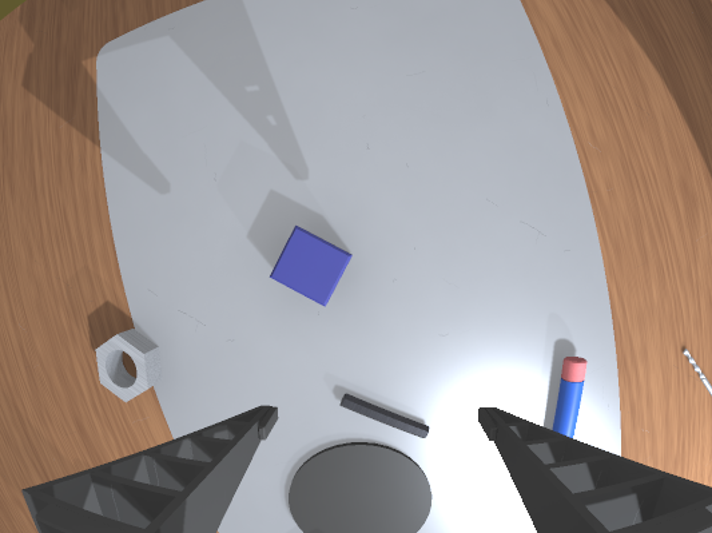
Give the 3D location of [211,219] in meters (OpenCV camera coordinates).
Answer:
(-0.088, -0.028, 0.227)

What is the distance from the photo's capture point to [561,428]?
217 millimetres

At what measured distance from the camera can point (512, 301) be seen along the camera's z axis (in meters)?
0.229

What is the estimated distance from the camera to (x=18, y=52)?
0.730ft

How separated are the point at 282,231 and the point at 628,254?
23.2 centimetres

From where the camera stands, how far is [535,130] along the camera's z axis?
22.5cm

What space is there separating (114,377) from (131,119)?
0.557ft

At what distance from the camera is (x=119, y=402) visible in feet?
0.761

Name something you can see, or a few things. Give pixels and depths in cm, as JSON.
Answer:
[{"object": "coaster", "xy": [360, 497], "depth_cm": 22.9}, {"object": "marker", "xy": [569, 396], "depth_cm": 21.6}, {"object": "block", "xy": [310, 266], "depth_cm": 20.3}, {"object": "nut", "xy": [116, 369], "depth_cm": 22.2}]

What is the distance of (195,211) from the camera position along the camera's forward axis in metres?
0.227

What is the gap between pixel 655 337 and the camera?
0.754 feet

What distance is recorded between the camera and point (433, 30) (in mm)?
223

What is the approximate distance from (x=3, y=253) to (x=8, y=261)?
0.010 meters

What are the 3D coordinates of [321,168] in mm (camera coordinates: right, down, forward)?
(-21, -57, 226)

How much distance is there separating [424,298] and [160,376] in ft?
0.576
